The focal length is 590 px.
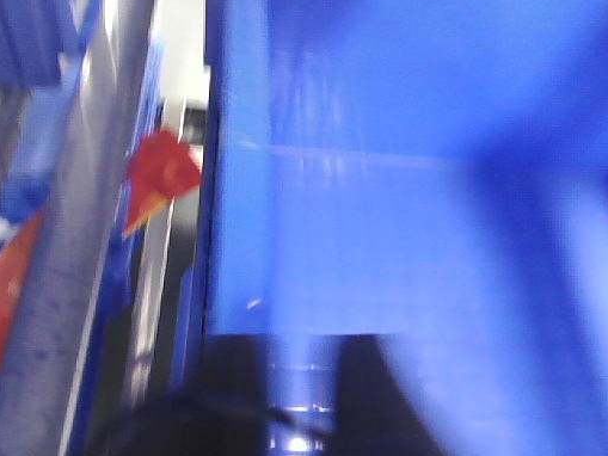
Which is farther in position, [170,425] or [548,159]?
[548,159]

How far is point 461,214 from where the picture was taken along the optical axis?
1.391ft

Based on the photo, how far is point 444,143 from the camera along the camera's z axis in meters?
0.427

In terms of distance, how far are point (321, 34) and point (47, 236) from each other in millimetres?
203

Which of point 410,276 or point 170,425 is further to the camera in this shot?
point 410,276

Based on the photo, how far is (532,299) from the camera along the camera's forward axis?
1.313 ft

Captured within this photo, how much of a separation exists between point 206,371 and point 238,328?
8.1cm

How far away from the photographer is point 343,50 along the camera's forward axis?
35.4 cm

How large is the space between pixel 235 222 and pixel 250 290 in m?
0.023

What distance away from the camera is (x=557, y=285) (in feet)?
1.345

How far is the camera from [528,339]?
1.257 feet

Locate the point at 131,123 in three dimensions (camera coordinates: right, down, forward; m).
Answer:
(-0.127, -0.077, 0.429)

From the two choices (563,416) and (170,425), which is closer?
(170,425)

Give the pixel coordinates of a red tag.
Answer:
(160, 170)

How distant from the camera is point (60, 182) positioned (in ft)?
1.231

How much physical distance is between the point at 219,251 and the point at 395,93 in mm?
234

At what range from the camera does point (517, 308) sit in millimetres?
394

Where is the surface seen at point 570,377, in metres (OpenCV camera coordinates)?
(0.165, 0.093, 0.376)

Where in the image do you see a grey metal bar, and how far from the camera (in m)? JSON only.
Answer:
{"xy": [77, 229], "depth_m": 0.357}
